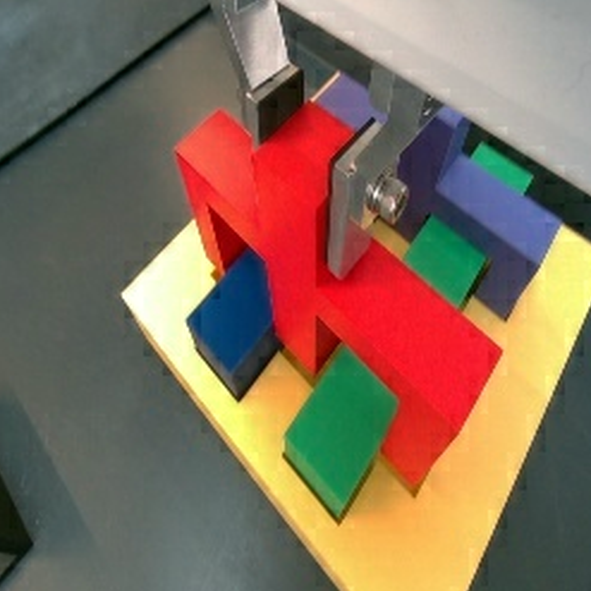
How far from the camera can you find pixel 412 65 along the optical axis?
72 mm

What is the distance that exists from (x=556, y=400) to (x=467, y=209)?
0.459ft

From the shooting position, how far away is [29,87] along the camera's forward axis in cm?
37.1

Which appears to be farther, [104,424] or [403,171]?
[104,424]

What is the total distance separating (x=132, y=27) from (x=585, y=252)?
0.461 meters

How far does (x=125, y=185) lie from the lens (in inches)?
13.89

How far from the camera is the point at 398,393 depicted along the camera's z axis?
143 mm

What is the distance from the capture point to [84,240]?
0.328 meters

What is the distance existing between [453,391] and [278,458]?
10.3cm

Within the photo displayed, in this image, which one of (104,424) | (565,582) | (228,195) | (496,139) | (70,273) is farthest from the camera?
(496,139)

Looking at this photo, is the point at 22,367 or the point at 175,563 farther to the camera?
the point at 22,367

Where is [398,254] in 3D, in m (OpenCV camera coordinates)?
(0.069, -0.021, 0.253)

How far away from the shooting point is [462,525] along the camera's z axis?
0.611 feet

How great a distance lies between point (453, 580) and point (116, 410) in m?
0.228

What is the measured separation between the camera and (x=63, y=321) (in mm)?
296

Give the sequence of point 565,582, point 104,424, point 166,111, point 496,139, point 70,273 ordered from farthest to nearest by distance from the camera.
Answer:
point 166,111 → point 496,139 → point 70,273 → point 104,424 → point 565,582

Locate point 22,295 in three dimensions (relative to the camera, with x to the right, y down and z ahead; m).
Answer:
(-0.229, 0.000, 0.306)

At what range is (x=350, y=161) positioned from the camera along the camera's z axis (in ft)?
0.372

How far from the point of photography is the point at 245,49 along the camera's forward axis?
0.124 m

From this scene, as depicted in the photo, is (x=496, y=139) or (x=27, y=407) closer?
(x=27, y=407)

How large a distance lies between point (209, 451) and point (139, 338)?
0.090 metres

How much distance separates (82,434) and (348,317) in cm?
21.8

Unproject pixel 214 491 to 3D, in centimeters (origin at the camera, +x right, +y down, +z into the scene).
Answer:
(-5.4, 9.8, 24.5)
